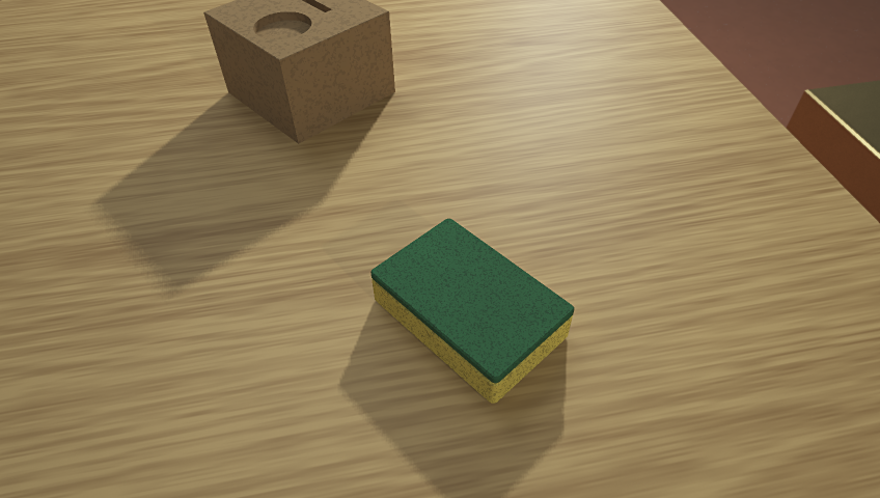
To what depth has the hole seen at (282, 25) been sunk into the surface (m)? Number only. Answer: 0.007
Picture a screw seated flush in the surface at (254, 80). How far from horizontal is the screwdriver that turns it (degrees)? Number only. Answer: 0
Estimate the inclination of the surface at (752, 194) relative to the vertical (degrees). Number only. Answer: 90
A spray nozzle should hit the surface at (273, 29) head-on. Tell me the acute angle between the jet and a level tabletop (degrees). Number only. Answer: 90
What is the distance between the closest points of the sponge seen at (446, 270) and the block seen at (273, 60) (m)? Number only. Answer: 0.169
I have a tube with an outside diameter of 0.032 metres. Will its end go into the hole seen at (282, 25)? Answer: Yes
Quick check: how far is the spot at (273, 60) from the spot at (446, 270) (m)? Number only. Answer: 0.217
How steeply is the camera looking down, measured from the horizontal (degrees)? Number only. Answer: 47
